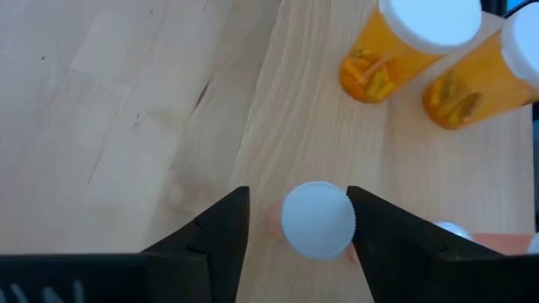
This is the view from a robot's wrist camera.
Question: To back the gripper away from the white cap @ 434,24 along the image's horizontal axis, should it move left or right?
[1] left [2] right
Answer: 1

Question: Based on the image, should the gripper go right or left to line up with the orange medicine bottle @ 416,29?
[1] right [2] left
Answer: 1

